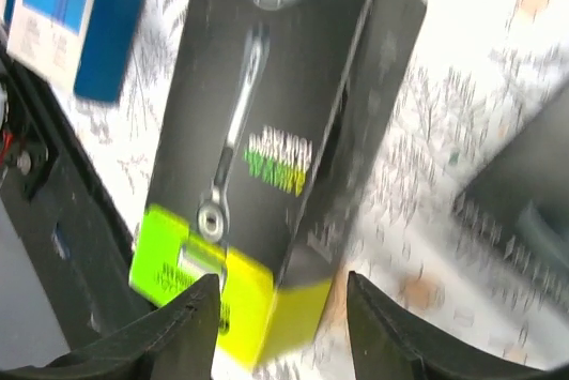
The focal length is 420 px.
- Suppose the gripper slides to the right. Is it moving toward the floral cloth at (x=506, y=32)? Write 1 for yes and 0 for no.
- 1
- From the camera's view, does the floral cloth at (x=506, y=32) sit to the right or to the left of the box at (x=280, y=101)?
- Right
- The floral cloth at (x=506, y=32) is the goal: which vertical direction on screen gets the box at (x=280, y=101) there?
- Up
